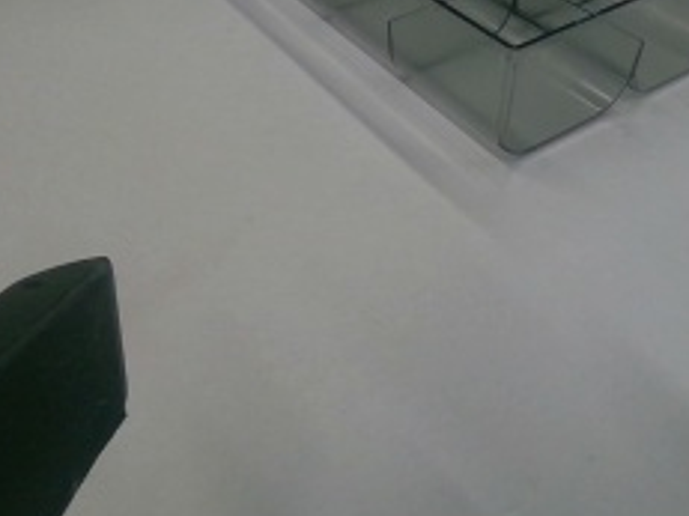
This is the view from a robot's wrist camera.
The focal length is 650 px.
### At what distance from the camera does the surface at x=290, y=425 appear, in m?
Somewhere near 0.153 m.

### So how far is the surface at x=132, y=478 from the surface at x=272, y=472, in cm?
roughly 3.1 cm

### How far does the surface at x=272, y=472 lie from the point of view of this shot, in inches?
I'd say 5.7 in.

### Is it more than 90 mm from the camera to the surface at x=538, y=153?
yes

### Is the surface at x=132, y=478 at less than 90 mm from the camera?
no

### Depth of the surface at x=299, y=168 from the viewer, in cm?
Maybe 21.3 cm.

